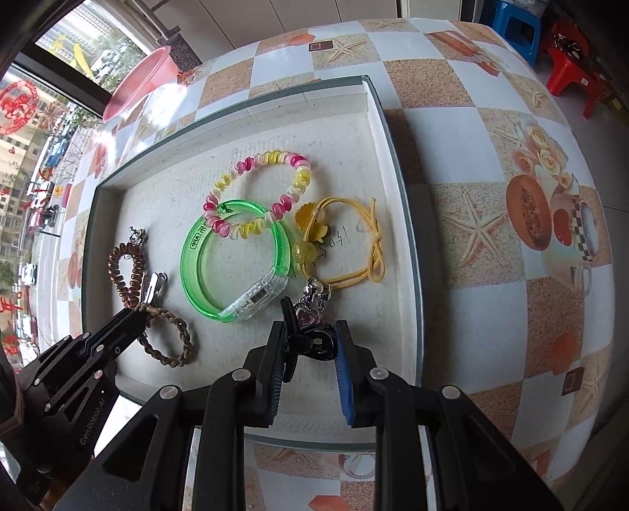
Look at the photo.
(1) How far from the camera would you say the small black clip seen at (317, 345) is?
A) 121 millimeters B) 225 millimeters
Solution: A
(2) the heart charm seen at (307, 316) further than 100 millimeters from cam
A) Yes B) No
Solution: A
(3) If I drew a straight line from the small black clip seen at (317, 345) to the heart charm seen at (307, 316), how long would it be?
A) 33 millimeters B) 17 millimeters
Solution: B
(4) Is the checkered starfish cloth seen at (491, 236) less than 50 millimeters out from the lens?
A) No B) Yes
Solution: A
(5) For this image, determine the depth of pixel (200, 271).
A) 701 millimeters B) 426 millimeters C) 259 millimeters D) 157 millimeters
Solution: D
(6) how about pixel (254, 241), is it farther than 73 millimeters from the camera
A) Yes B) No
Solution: A
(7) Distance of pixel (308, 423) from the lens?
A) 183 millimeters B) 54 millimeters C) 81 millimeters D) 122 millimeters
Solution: D
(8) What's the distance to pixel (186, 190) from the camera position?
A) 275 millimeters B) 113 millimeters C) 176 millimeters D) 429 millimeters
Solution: C
